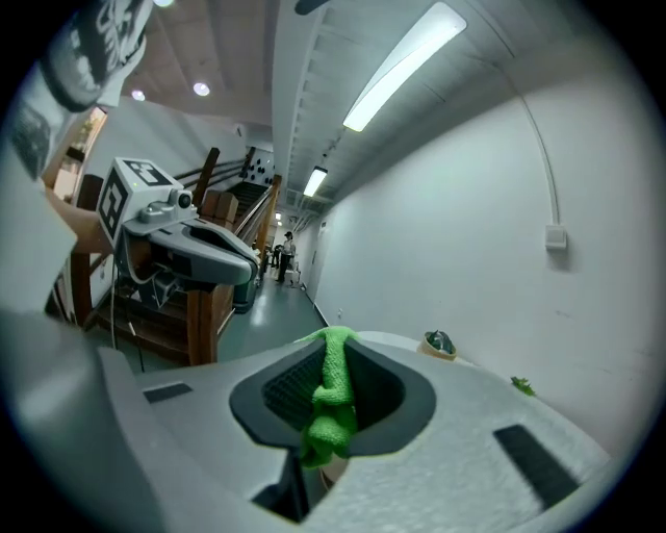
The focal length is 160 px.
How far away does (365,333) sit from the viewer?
72.6 centimetres

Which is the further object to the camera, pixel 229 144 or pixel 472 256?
pixel 229 144

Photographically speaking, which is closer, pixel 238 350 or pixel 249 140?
pixel 238 350

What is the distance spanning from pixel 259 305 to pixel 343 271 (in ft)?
5.152

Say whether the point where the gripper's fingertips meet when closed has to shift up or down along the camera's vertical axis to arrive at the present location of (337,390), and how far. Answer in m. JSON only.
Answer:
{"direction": "down", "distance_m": 0.031}

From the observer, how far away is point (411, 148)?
122.3 centimetres

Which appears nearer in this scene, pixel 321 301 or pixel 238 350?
pixel 238 350

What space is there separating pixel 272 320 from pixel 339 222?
6.496ft

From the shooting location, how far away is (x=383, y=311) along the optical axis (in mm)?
1209

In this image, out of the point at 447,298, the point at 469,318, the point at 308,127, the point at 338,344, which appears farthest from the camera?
the point at 308,127

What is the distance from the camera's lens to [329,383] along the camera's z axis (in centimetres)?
9.1

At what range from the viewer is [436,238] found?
34.66 inches

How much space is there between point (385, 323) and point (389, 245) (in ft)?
2.177

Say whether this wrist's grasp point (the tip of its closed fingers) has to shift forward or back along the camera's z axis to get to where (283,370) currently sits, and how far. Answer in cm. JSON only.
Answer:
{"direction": "back", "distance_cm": 4.4}

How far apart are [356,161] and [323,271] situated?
205.1cm

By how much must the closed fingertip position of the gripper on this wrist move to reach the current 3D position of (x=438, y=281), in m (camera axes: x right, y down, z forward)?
(0.619, 0.064, 0.706)

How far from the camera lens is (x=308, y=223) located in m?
4.776

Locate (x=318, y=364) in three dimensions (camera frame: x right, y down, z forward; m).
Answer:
(-0.010, 0.070, 0.095)

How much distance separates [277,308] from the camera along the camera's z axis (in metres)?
2.568

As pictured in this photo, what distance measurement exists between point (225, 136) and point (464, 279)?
4.922m

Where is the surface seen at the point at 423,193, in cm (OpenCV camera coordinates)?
(67.7, -52.3, 104.2)

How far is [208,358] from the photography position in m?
0.778

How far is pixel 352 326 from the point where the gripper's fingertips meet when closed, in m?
1.637

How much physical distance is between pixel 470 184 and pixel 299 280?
181.43 inches

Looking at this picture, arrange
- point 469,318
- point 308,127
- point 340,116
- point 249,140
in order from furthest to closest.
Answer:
point 249,140 → point 308,127 → point 340,116 → point 469,318

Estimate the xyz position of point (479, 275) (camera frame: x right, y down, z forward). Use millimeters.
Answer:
(697, 66, 590)

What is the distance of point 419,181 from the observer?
108.5 centimetres
